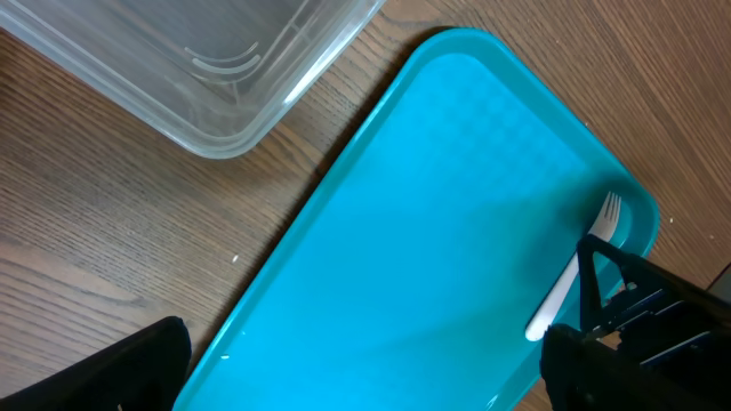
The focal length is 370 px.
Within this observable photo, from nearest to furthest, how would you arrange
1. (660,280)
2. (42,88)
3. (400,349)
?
(42,88) → (660,280) → (400,349)

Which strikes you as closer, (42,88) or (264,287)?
(42,88)

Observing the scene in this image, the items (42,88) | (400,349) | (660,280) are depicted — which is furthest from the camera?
(400,349)

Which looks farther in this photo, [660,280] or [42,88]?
[660,280]

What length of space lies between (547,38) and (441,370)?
304 millimetres

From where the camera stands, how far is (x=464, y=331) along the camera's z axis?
349 millimetres

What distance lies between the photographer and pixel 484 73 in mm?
268

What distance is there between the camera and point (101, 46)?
210 millimetres

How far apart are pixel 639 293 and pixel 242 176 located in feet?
0.901

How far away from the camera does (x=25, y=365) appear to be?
0.859ft

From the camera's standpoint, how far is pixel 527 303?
356 mm

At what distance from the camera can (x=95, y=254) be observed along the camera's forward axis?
248 mm

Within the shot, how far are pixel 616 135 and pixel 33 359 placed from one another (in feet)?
1.601

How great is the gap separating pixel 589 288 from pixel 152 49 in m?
0.337

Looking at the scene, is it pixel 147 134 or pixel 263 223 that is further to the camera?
pixel 263 223

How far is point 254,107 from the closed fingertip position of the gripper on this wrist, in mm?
190

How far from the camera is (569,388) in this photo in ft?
0.275

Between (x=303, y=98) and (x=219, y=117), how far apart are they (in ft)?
0.180

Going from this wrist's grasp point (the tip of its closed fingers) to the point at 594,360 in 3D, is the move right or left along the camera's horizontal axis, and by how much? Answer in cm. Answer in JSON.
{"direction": "right", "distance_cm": 4.7}

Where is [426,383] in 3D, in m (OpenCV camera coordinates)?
(0.059, 0.172, 0.360)

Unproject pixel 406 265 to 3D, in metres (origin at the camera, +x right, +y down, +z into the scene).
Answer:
(0.033, 0.049, 0.308)

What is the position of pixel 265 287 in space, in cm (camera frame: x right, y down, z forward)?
(-7.7, 6.1, 28.2)

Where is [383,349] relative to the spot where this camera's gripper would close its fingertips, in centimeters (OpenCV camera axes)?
(1.6, 9.5, 23.8)

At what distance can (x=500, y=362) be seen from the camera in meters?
0.376

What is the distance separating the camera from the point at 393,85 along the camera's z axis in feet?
0.804

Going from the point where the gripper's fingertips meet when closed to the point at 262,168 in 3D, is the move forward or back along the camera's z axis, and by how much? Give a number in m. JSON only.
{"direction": "forward", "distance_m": 0.161}

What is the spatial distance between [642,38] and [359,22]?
0.253 metres
